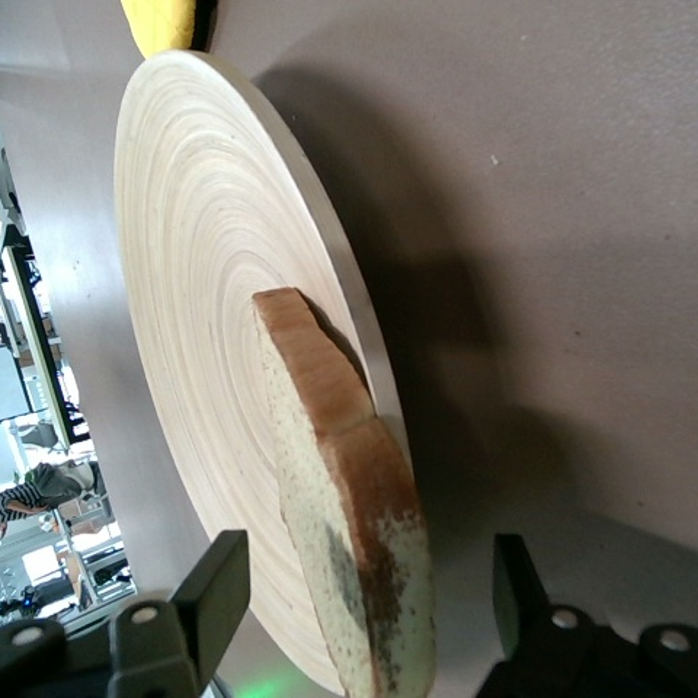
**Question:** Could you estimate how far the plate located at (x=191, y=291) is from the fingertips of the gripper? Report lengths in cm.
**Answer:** 22.9 cm

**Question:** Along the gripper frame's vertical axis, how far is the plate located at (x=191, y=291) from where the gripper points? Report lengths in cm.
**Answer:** up: 7.5 cm

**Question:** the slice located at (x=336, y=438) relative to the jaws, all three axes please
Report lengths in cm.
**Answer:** left: 0.8 cm, up: 4.1 cm and back: 2.1 cm

